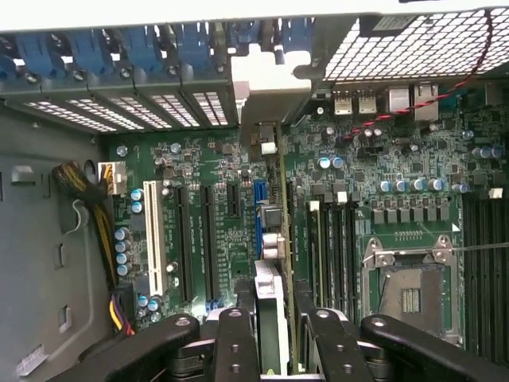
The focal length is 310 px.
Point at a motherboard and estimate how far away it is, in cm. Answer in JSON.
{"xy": [370, 196], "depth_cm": 24.5}
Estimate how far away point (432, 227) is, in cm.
24.6
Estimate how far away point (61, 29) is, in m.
0.093
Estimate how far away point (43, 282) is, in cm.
17.2
